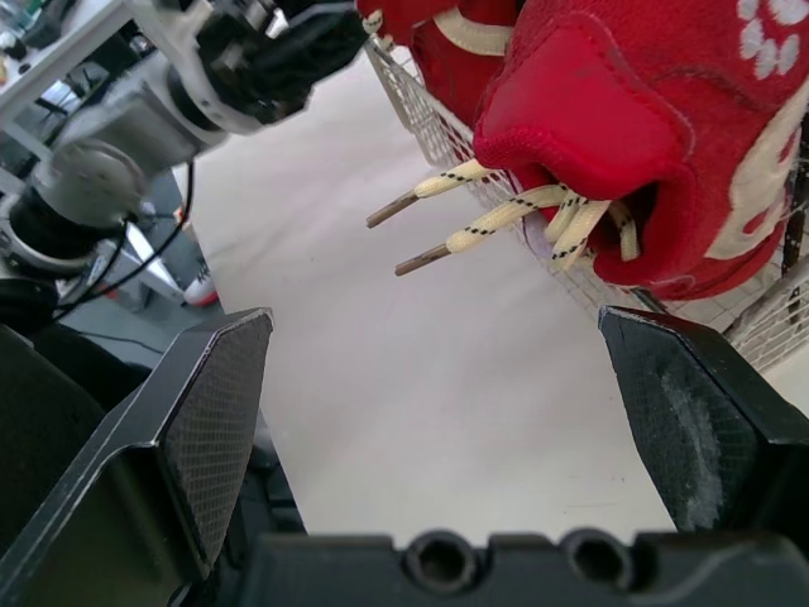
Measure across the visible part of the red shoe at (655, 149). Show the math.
Actual size ~ 7.3 cm
Endpoints: (474, 149), (796, 149)
Apparent size = 796 - 474 = 322 px
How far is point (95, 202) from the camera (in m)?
0.322
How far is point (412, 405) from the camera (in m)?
0.280
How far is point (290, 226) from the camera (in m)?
0.398
